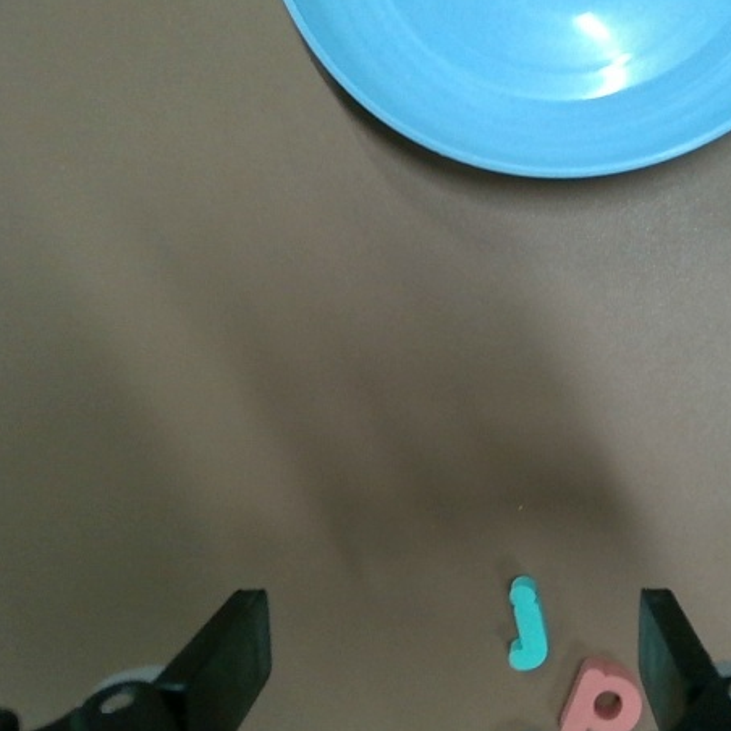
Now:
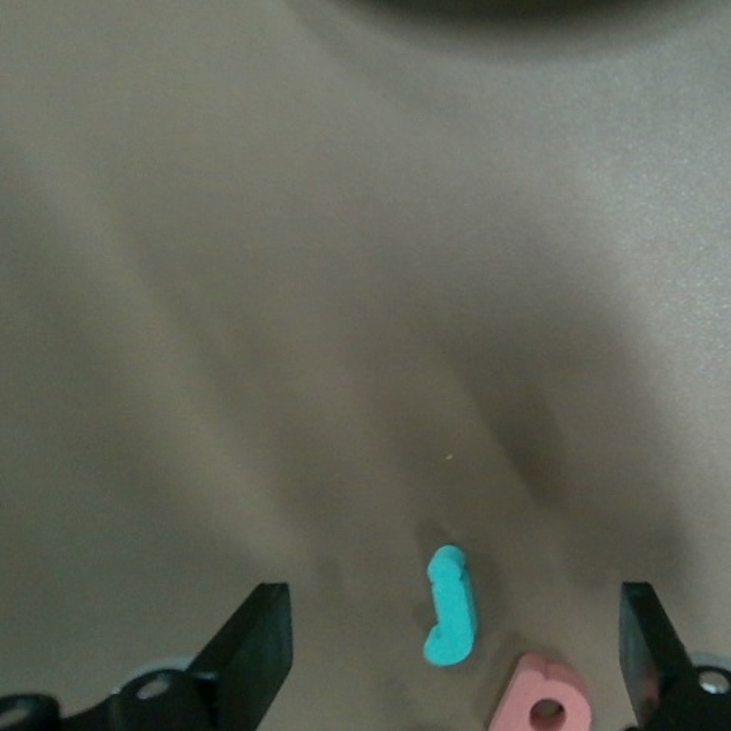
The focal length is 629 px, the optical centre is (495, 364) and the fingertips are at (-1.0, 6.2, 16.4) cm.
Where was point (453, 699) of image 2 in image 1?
[532, 697]
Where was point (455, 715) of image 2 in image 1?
[533, 711]
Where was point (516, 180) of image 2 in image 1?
[563, 297]
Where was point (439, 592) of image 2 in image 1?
[519, 613]
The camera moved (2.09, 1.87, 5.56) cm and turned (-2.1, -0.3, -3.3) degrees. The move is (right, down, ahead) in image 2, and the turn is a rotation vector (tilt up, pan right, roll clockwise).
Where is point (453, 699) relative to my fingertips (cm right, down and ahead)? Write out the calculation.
Same point in image 1: (532, 697)
Lens distortion: small
Corrected for the turn = (532, 697) rotated by (2.1, 0.3, 3.3) degrees = (516, 670)
Parallax in x = 516 - 453 = 63 px
Pixels from centre = 516 - 495 = 21 px
Depth = (focal length × move right - pixels from centre × move ahead) / parallax = (629 × 2.09 - 21 × 5.56) / 63 = (1314.61 - 116.76) / 63 = 1197.85 / 63 = 19.0 cm
Right of the camera = (x - centre x) × depth / focal length = (453 - 495) × 19.0 / 629 = -1.3 cm
Down from the camera = (y - centre y) × depth / focal length = (699 - 364) × 19.0 / 629 = 10.1 cm
From the fingertips = (right, down, depth) - fingertips = (-1.3, 10.1, 19.0) - (-1.0, 6.2, 16.4) = (-0.3, 3.9, 2.6) cm
Between the fingers? no
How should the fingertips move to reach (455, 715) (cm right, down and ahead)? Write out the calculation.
Same point in image 1: (533, 711)
Lens distortion: small
Corrected for the turn = (533, 711) rotated by (2.1, 0.3, 3.3) degrees = (517, 683)
Parallax in x = 517 - 455 = 62 px
Pixels from centre = 517 - 495 = 22 px
Depth = (focal length × move right - pixels from centre × move ahead) / parallax = (629 × 2.09 - 22 × 5.56) / 62 = (1314.61 - 122.32) / 62 = 1192.29 / 62 = 19.2 cm
Right of the camera = (x - centre x) × depth / focal length = (455 - 495) × 19.2 / 629 = -1.2 cm
Down from the camera = (y - centre y) × depth / focal length = (715 - 364) × 19.2 / 629 = 10.7 cm
From the fingertips = (right, down, depth) - fingertips = (-1.2, 10.7, 19.2) - (-1.0, 6.2, 16.4) = (-0.2, 4.5, 2.8) cm
Between the fingers? no
